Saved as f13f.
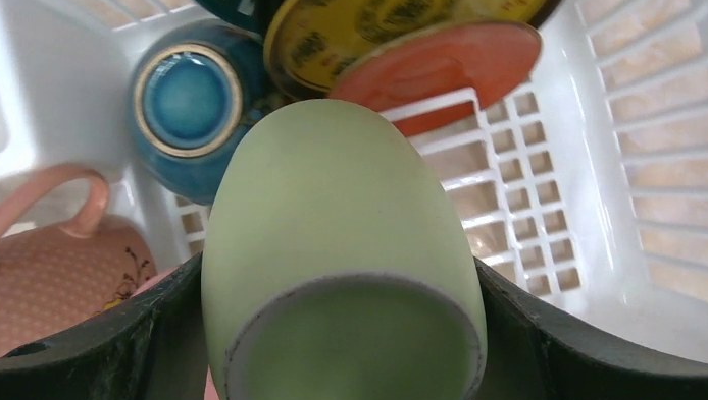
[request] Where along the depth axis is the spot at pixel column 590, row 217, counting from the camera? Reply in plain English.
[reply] The depth is 28.7 cm.
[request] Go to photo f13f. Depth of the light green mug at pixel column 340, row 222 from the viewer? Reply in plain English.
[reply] Maybe 9.1 cm.
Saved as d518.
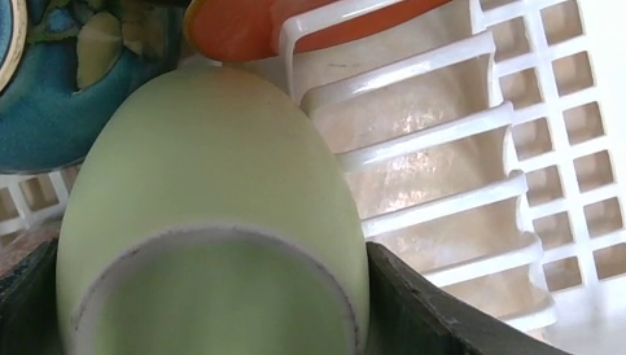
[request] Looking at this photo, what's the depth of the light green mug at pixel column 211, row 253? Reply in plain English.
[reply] Maybe 9.8 cm.
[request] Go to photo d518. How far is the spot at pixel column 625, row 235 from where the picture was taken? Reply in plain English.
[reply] Maybe 24.5 cm.
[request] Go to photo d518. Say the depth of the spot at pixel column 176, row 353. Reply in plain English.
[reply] Maybe 10.5 cm.
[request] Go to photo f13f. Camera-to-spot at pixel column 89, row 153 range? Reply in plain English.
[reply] Looks like 24.6 cm.
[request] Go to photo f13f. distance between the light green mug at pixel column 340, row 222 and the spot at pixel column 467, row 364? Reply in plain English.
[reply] Somewhere around 4.3 cm.
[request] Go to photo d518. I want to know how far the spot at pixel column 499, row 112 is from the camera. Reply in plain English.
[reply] Roughly 18.6 cm.
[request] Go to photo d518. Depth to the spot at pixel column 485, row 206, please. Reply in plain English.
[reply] I'd say 24.1 cm.
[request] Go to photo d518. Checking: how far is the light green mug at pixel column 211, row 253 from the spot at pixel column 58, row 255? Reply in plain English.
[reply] That's roughly 3.7 cm.
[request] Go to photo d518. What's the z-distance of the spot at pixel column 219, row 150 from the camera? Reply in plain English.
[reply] It's 11.3 cm away.
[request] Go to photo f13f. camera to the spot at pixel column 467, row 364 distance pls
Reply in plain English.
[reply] The spot at pixel column 467, row 364 sits about 9.7 cm away.
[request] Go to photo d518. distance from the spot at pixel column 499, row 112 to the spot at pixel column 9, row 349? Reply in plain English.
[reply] I get 15.5 cm.
